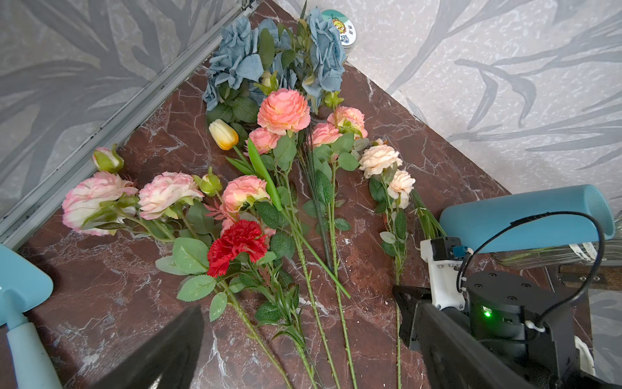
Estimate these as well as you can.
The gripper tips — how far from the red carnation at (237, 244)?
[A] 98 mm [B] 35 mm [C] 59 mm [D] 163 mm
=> D
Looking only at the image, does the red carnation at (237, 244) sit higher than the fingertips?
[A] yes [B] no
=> A
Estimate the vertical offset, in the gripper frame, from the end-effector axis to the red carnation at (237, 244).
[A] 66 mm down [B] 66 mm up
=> A
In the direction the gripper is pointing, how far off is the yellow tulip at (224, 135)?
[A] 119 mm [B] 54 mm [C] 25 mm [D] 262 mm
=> D
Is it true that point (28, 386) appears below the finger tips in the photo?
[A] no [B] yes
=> B
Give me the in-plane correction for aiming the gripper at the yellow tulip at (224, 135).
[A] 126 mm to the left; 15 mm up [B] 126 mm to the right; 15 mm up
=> A
